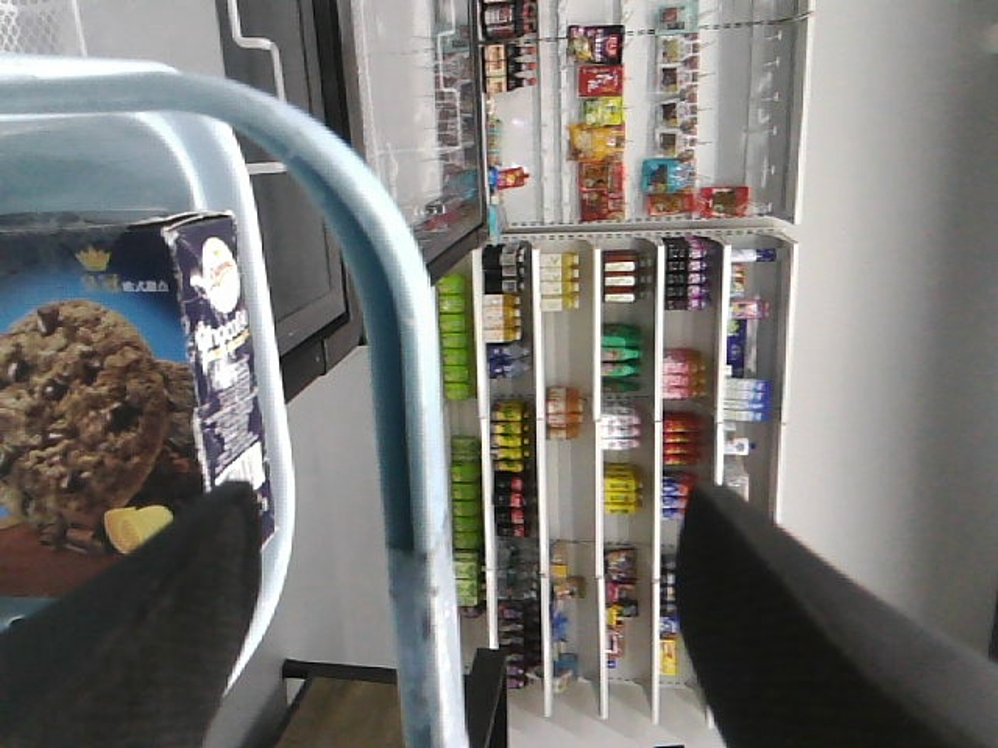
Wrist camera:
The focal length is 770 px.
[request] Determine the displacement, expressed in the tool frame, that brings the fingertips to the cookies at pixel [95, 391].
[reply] 11.8 centimeters to the left, 3.2 centimeters down and 12.1 centimeters forward
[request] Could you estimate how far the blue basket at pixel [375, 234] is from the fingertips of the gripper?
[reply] roughly 4.9 centimeters
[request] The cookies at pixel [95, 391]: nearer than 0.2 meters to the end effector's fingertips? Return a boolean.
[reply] true
